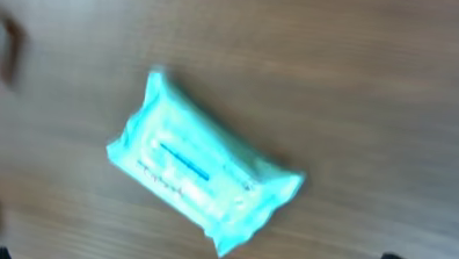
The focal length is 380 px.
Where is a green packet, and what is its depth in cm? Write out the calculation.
Pixel: (175, 150)
Edge pixels: (128, 119), (267, 218)
Apparent span = √((267 - 128)² + (218 - 119)²) = 171 px
Actual span ≈ 12.6 cm
Distance = focal length × actual span / apparent span = 380 × 12.6 / 171 = 28.0 cm
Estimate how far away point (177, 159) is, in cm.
27.1
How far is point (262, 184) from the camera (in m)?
0.266
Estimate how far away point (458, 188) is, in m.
0.257
